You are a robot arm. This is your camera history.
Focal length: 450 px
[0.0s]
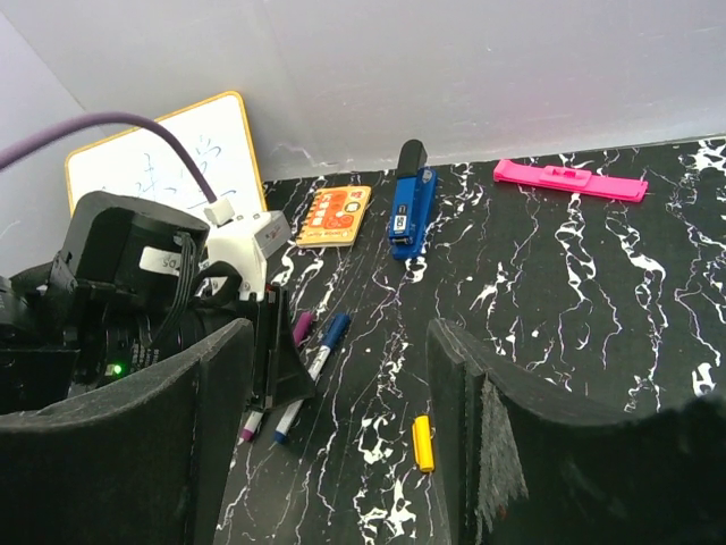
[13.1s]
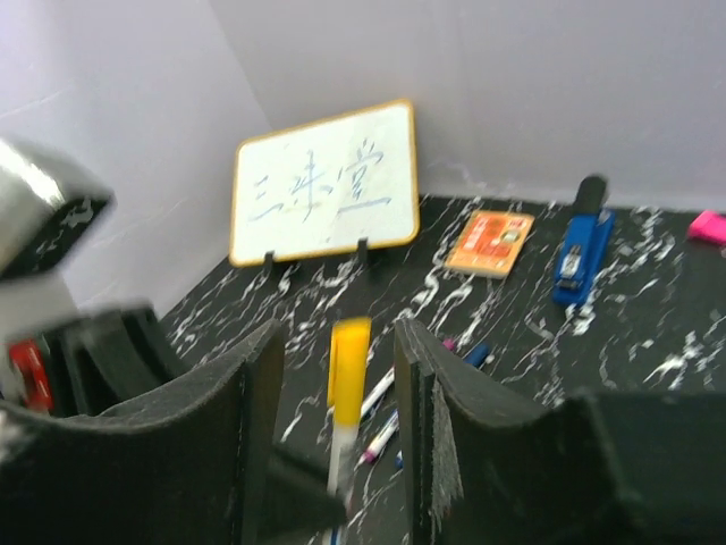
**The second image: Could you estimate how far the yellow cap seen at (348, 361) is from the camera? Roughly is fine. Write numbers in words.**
seventeen centimetres

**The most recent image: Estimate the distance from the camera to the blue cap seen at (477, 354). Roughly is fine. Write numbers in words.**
forty-three centimetres

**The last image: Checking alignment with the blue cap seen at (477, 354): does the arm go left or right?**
right

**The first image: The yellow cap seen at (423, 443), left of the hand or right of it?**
right

